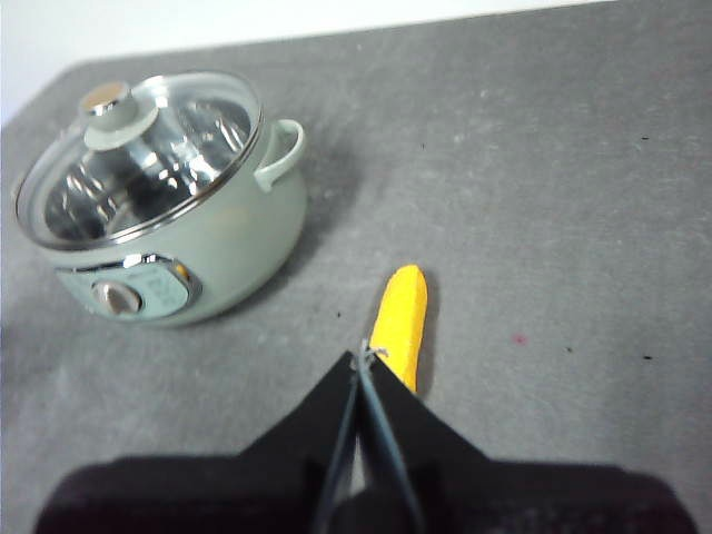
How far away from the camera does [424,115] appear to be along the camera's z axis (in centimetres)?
60.7

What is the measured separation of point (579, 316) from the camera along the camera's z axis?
1.304 ft

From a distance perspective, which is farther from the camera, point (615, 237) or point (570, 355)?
point (615, 237)

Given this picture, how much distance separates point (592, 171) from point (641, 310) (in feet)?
0.520

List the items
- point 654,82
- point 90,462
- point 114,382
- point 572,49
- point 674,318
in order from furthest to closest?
point 572,49, point 654,82, point 114,382, point 90,462, point 674,318

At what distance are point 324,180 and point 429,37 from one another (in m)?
0.298

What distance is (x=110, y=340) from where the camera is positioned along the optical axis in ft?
1.661

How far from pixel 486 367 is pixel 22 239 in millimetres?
610

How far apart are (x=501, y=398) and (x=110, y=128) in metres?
0.380

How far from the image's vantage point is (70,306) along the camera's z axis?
0.553 meters

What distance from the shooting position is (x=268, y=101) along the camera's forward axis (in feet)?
2.349

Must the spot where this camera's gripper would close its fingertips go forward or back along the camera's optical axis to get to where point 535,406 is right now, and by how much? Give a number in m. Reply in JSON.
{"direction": "forward", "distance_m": 0.230}

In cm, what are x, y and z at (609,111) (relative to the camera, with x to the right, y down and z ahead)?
(25.6, -16.1, 52.8)

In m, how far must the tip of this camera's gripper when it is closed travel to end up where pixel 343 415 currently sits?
0.040

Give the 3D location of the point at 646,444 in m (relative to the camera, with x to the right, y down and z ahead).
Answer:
(0.185, 0.118, 0.331)

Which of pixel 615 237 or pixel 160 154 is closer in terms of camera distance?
pixel 615 237

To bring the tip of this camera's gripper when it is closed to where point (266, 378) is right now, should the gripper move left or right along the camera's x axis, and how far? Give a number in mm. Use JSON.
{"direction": "left", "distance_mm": 85}

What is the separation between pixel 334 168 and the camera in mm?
588

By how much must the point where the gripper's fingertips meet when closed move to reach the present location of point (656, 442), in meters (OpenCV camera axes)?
(0.192, 0.090, 0.197)

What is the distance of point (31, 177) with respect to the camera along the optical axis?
48.6 cm

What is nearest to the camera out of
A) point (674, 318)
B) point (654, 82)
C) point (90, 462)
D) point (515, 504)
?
point (515, 504)

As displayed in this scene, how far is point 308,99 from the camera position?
2.277ft

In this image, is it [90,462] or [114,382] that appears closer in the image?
[90,462]

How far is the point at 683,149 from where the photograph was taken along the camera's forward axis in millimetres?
472

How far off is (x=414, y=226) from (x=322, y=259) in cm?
9.9

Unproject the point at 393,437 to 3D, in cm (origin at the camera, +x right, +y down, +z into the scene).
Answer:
(0.5, 2.9, 8.6)

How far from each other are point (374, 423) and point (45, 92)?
1085 mm
